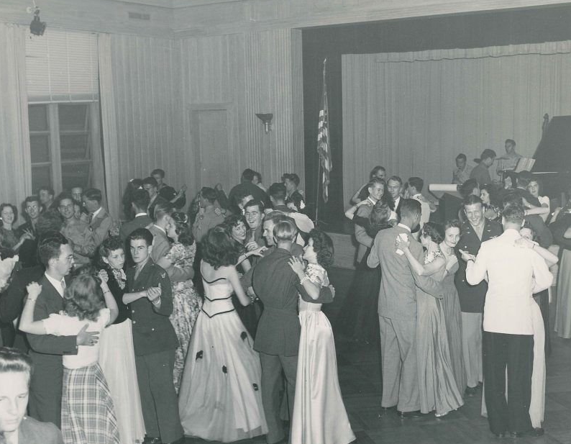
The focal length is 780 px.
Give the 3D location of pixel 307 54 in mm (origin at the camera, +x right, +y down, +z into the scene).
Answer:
(344, -2633, 12196)

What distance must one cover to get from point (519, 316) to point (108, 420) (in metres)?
2.83

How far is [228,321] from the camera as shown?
548 cm

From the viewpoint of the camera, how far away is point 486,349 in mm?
5493

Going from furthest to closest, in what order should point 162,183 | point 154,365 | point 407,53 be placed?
point 407,53 → point 162,183 → point 154,365

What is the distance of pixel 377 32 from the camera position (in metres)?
12.2

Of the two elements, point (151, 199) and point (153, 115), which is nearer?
point (151, 199)

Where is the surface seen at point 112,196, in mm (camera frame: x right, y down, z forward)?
(-2610, -380, 11661)

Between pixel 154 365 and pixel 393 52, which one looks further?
pixel 393 52

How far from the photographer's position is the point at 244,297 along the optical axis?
5.43m

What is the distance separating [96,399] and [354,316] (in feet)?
12.7

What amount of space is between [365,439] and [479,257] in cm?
152

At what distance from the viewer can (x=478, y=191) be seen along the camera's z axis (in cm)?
885

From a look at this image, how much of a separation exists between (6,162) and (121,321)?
19.0 feet

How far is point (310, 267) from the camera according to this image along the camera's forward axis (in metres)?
5.12

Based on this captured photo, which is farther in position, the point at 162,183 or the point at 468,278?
the point at 162,183

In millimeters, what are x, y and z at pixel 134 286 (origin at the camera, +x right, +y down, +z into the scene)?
(-996, 428, 5113)

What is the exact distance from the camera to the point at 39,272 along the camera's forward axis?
203 inches

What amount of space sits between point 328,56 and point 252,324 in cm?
689

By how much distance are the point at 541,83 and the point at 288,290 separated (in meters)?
10.1

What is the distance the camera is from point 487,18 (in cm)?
1211

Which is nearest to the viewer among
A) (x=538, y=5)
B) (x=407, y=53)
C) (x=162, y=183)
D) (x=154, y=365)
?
(x=154, y=365)

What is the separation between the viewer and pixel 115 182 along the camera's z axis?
11.7m
